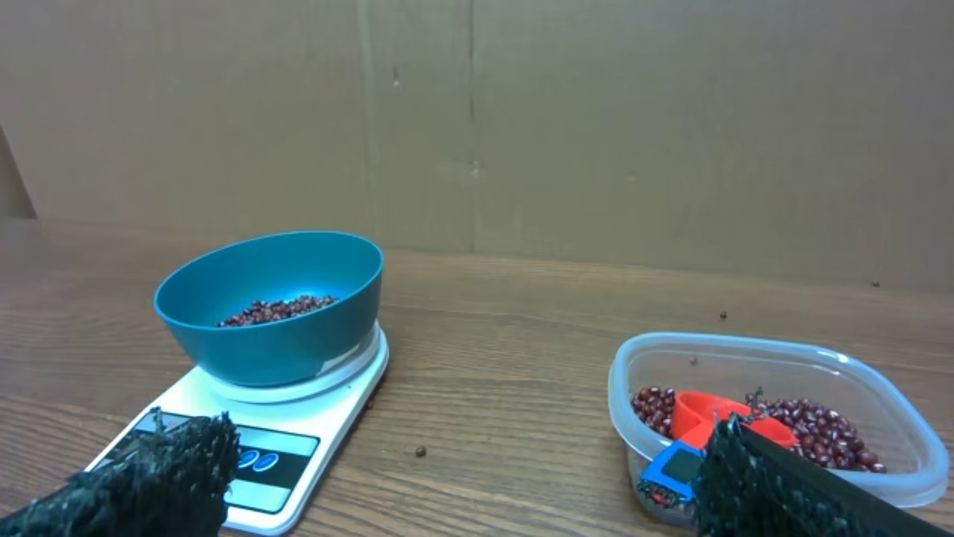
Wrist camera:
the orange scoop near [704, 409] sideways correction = right 144 mm
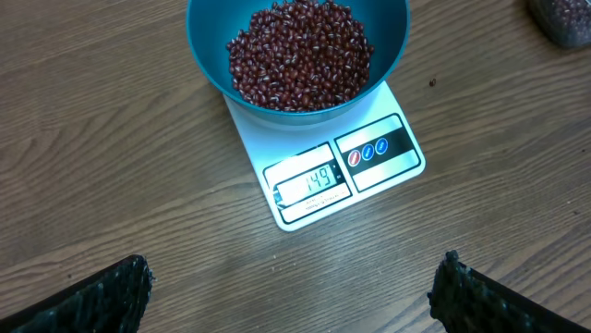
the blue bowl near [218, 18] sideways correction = left 68 mm
